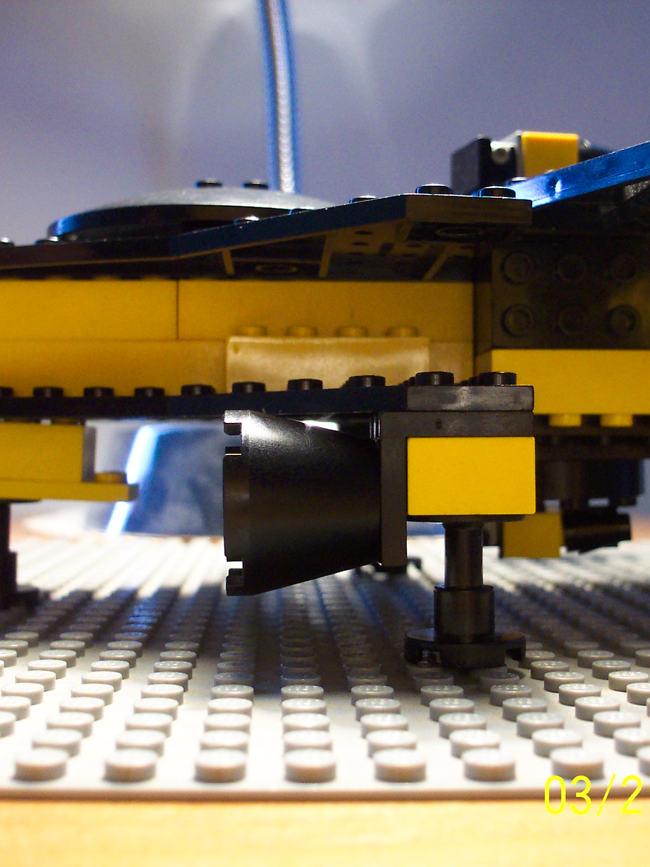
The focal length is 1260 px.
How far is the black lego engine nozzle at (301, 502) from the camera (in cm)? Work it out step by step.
Edge pixels: (251, 411), (251, 595)
True size ≈ 2.4 cm
Size in pixels = 595 − 411 = 184 px
Depth = focal length × true size ÷ size in pixels = 1260 × 2.4 ÷ 184 = 16.4 cm
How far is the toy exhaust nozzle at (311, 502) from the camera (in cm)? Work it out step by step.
Edge pixels: (249, 410), (249, 595)
True size ≈ 2.4 cm
Size in pixels = 595 − 410 = 185 px
Depth = focal length × true size ÷ size in pixels = 1260 × 2.4 ÷ 185 = 16.3 cm
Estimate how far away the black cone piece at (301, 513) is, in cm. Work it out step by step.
Edge pixels: (250, 410), (250, 595)
True size ≈ 2.4 cm
Size in pixels = 595 − 410 = 185 px
Depth = focal length × true size ÷ size in pixels = 1260 × 2.4 ÷ 185 = 16.3 cm
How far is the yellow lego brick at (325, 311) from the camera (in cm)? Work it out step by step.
Edge pixels: (178, 310), (473, 311)
True size ≈ 4.9 cm
Size in pixels = √((473 − 178)² + (311 − 310)²) = 295 px
Depth = focal length × true size ÷ size in pixels = 1260 × 4.9 ÷ 295 = 20.9 cm
